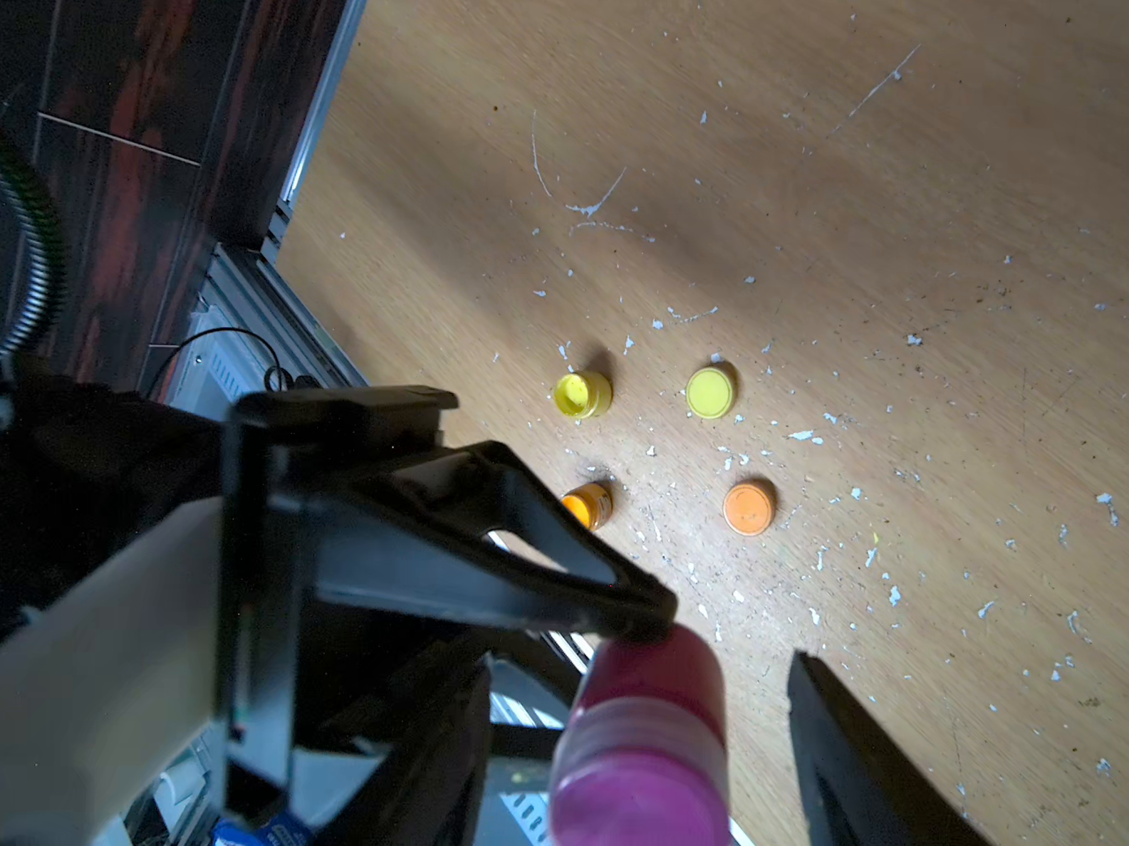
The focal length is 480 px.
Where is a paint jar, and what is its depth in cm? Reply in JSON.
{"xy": [641, 758], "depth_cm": 8.3}
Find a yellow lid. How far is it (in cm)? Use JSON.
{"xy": [712, 384], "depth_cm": 31.9}
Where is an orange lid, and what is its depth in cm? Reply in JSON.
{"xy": [750, 509], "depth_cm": 31.4}
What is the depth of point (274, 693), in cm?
10.7
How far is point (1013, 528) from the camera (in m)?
0.262
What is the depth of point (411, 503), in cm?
10.6
